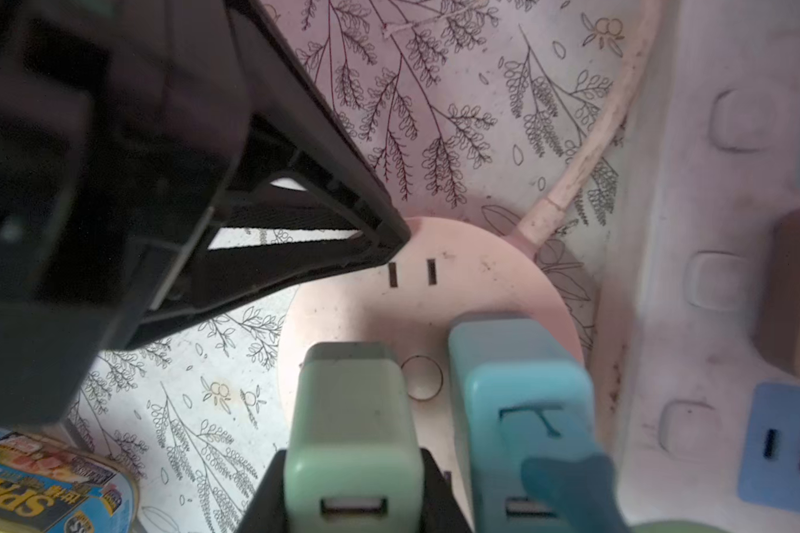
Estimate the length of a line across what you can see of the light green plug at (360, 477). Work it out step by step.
Physical span ≈ 2.5 cm
Edges: (284, 477), (423, 477)
Span in the image = 423 - 284 = 139 px
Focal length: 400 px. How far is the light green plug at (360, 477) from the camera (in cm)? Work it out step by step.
Depth = focal length · physical span / span in the image = 400 · 2.5 / 139 = 7.2 cm
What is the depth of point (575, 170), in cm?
12.9
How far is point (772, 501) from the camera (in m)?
0.114
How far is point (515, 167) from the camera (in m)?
0.148
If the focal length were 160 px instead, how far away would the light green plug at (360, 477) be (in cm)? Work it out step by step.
Depth = focal length · physical span / span in the image = 160 · 2.5 / 139 = 2.9 cm
